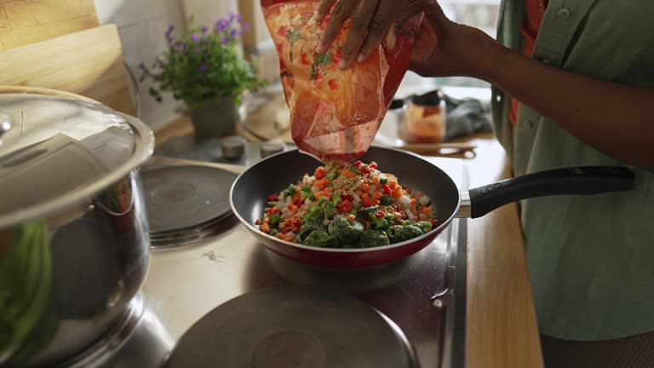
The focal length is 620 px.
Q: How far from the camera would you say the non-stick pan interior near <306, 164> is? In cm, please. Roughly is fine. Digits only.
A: 83
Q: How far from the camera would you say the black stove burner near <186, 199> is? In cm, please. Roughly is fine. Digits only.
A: 76
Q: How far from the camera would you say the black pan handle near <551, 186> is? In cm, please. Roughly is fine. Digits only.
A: 65
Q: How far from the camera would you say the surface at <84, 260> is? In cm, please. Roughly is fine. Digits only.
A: 49
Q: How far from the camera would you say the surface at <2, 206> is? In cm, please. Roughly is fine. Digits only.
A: 47
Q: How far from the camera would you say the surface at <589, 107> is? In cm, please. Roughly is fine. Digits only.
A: 64
